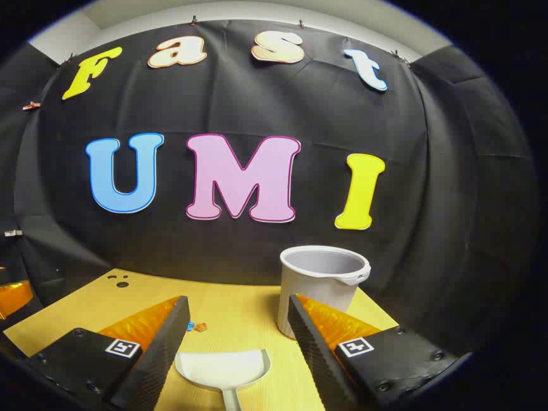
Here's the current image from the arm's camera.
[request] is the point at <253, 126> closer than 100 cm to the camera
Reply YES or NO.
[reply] YES
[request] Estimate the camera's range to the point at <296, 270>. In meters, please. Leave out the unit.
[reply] 0.411
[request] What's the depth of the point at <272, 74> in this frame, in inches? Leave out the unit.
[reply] 22.2
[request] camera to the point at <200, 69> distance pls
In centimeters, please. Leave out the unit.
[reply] 51.8
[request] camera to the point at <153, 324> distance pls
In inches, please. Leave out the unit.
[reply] 3.2
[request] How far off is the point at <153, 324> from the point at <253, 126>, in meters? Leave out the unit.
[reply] 0.629
